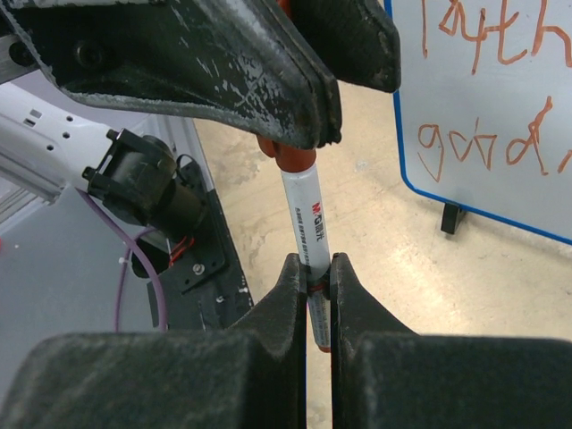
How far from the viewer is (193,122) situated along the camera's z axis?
0.659 m

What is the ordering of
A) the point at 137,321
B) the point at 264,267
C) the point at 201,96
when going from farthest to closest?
the point at 137,321 → the point at 264,267 → the point at 201,96

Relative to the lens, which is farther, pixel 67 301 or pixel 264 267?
pixel 67 301

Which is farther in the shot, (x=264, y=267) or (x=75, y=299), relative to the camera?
(x=75, y=299)

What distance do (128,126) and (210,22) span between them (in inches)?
28.78

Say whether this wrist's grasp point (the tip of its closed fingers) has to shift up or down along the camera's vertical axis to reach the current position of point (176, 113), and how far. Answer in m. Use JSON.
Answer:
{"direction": "up", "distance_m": 0.051}

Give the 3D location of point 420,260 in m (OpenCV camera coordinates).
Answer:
(0.129, 0.044, 0.359)

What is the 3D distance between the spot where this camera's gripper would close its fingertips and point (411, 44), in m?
0.214

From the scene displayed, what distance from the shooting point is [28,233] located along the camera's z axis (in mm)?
728

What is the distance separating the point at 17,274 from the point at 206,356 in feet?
2.572

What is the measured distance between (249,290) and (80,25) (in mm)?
367

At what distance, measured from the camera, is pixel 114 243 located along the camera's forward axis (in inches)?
23.29

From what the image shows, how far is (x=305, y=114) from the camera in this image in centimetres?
6.3

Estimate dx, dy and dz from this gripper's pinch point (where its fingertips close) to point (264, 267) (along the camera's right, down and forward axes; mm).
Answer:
(-37, 32, 299)

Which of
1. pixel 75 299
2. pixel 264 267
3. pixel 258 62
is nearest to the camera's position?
pixel 258 62

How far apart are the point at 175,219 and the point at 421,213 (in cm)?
28.6

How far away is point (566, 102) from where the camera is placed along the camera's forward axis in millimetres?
223

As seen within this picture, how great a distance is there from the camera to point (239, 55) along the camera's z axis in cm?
6.4

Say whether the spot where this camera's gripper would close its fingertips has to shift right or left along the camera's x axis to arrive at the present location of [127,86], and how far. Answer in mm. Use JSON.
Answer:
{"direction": "left", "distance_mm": 51}

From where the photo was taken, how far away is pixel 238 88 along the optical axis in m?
0.071

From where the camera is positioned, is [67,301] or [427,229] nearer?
[427,229]

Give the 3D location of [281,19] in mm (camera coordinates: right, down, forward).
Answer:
(-1, -31, 62)

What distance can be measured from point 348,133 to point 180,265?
26.6 centimetres

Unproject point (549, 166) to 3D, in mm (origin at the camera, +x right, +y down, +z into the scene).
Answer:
(187, -34, 257)

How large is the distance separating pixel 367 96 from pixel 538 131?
0.900 feet

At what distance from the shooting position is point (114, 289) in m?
0.542

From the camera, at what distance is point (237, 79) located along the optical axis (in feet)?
0.226
